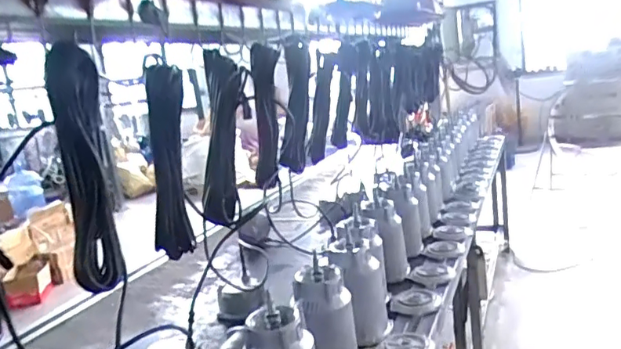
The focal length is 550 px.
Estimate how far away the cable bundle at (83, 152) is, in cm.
78.0
